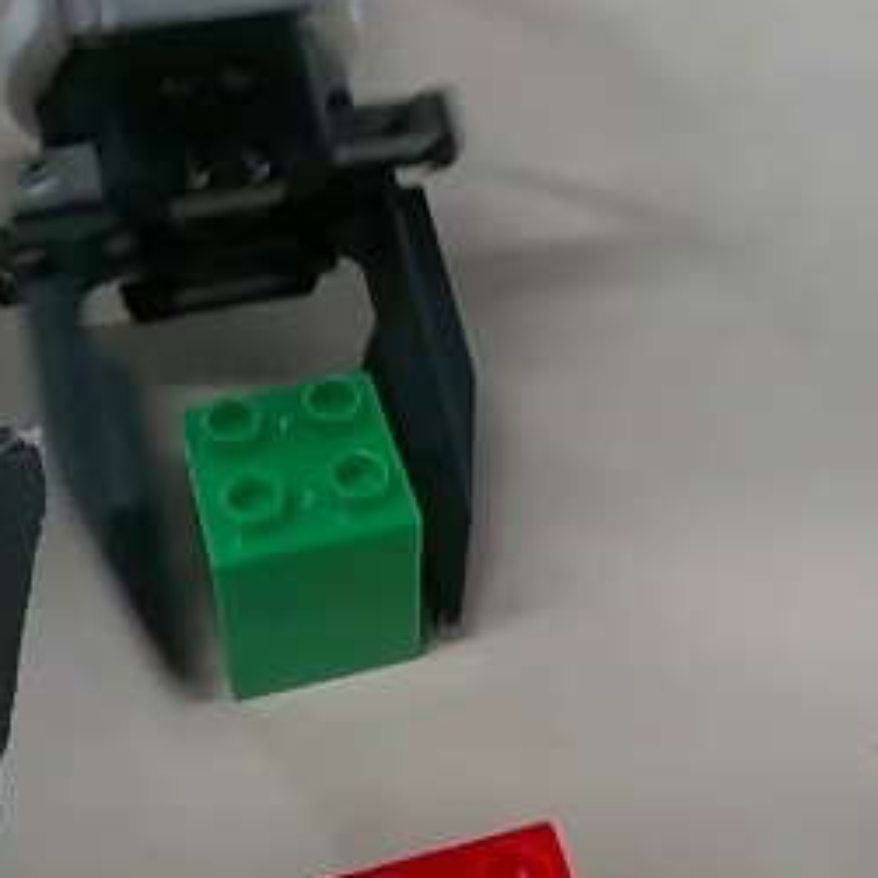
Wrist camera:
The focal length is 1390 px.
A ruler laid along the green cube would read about 0.045 metres.
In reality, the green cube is 0.030 metres wide.
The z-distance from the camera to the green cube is 0.195 metres.
